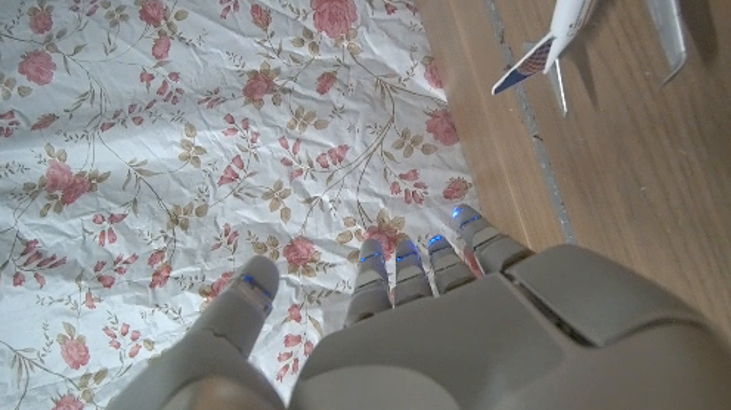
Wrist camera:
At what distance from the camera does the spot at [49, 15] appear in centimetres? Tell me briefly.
Maybe 68.3 centimetres.

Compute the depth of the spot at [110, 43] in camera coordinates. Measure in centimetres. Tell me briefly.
It's 65.1 centimetres away.

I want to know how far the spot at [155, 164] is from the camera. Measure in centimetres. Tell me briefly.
It's about 60.3 centimetres away.

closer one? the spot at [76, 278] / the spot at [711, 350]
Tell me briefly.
The spot at [711, 350], by the look of it.

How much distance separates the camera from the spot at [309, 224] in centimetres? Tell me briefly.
About 52.7 centimetres.

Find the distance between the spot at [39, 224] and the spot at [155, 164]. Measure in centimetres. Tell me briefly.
About 20.3 centimetres apart.

